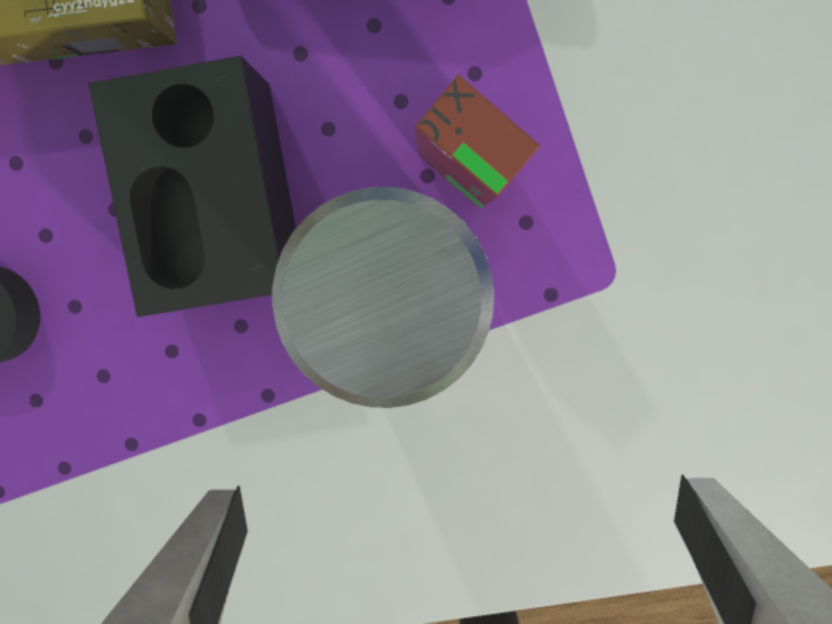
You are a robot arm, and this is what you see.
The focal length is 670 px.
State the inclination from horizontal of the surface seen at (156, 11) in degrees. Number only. 90
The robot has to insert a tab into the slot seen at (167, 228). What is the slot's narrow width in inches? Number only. 1
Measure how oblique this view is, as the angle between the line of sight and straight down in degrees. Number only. 6
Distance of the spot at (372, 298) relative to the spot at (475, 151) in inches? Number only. 3
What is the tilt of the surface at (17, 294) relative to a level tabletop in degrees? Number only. 90
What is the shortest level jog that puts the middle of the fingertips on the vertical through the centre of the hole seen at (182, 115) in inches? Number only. 6
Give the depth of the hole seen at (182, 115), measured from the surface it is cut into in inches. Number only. 1
